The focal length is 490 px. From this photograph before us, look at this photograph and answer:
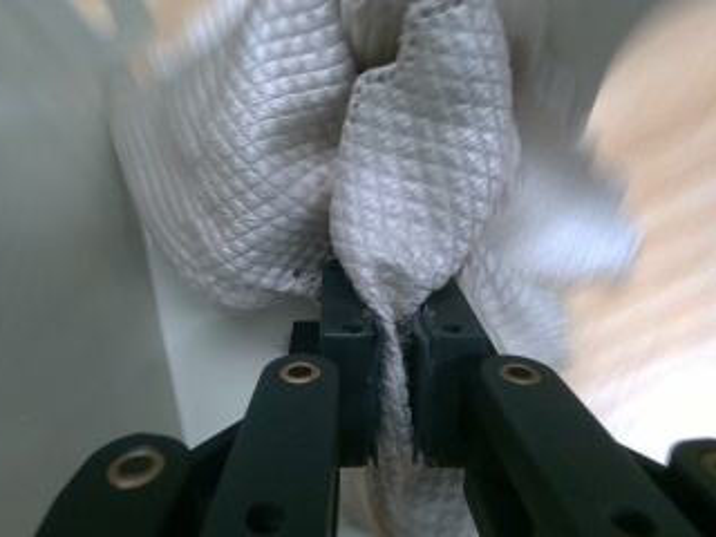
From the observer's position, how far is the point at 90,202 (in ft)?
0.427

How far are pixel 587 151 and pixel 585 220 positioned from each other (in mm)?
17

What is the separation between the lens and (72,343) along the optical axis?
123mm

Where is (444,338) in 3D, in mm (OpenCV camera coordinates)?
(14, 11, 79)

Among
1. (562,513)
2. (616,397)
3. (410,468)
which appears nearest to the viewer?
(562,513)

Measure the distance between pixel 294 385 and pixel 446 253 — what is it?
39 mm

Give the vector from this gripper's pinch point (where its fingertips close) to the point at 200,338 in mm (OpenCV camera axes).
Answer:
(-44, 10, 8)

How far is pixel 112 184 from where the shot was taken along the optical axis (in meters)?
0.121

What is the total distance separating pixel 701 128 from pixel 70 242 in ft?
0.547

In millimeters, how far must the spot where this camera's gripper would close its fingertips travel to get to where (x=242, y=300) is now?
30

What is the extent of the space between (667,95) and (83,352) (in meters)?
0.164

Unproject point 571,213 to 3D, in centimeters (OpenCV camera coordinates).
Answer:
(4.8, -1.2, 11.3)

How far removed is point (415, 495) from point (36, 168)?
0.131 meters

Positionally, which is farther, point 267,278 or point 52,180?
point 52,180

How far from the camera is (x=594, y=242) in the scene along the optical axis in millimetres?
122

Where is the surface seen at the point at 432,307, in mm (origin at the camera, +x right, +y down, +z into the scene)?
(13, 7, 88)

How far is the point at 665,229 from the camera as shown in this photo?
121 millimetres

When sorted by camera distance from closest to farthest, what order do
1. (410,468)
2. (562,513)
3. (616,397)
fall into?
(562,513) → (410,468) → (616,397)

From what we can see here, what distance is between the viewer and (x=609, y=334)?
117mm

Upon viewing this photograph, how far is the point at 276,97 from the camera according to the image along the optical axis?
0.304 ft

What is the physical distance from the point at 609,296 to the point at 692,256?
2.2 cm

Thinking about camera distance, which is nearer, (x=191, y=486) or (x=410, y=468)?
(x=191, y=486)

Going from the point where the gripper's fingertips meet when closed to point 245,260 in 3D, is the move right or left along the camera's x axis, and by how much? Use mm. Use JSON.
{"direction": "left", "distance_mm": 28}

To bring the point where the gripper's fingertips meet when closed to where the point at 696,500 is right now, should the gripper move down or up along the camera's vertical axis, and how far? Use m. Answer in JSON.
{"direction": "down", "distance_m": 0.018}

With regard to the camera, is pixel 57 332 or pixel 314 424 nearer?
pixel 314 424

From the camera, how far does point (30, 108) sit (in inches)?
5.40

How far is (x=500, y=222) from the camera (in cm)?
10.5
